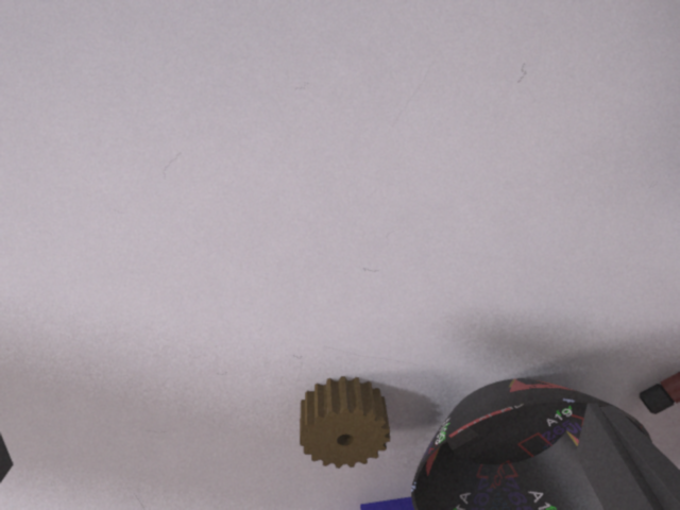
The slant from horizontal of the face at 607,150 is 0°.
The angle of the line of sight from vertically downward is 33°.
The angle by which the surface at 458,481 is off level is 53°.
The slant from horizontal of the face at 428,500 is 58°.
